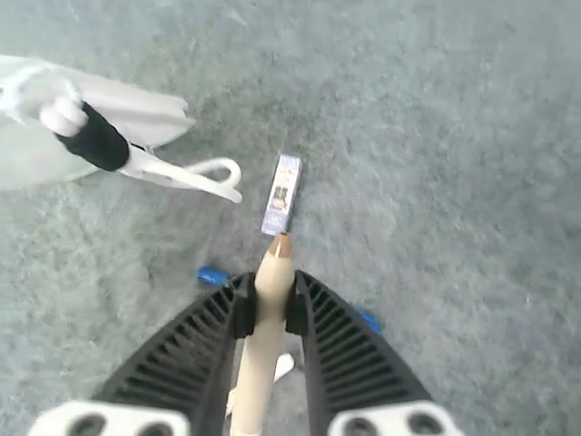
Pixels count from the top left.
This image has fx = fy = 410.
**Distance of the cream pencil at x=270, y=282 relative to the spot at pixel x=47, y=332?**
The real-world distance between the spot at pixel x=47, y=332 and the cream pencil at x=270, y=282 is approximately 29.8 centimetres.

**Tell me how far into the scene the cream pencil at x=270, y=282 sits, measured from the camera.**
The cream pencil at x=270, y=282 appears at a camera distance of 12.6 centimetres.

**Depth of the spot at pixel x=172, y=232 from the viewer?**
The spot at pixel x=172, y=232 has a depth from the camera of 33.4 centimetres.

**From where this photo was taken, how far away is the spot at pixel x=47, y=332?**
The spot at pixel x=47, y=332 has a depth from the camera of 33.7 centimetres.

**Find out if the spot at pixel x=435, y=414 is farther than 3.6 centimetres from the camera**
yes

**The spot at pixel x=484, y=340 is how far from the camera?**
The range from the camera to the spot at pixel x=484, y=340 is 28.5 centimetres.

